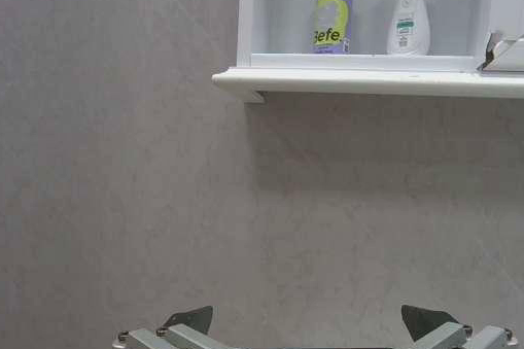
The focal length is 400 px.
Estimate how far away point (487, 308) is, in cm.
54.1
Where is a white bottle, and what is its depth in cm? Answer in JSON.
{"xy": [410, 39], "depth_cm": 44.5}
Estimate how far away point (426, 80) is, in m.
0.41
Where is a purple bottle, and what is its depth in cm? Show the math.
Pixel: (332, 35)
Edge pixels: (317, 9), (351, 11)
Apparent span = sqrt((351 - 317)^2 + (11 - 9)^2) = 34 px
Actual span: about 4.1 cm
Distance from the camera = focal length * actual span / apparent span = 400 * 4.1 / 34 = 48.2 cm
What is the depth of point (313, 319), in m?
0.59
